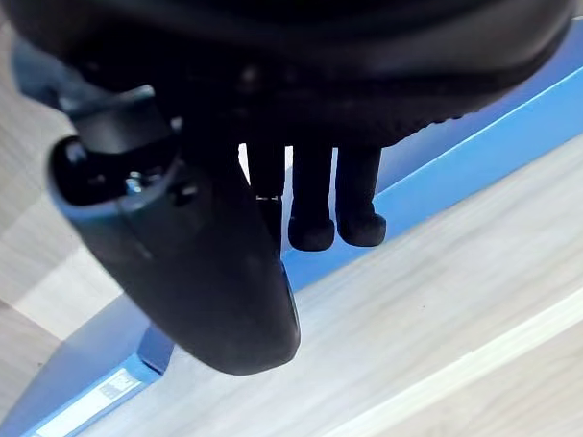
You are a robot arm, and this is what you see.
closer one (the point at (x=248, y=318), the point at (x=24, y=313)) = point at (x=248, y=318)
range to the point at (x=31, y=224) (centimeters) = 43
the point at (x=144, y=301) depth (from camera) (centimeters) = 6
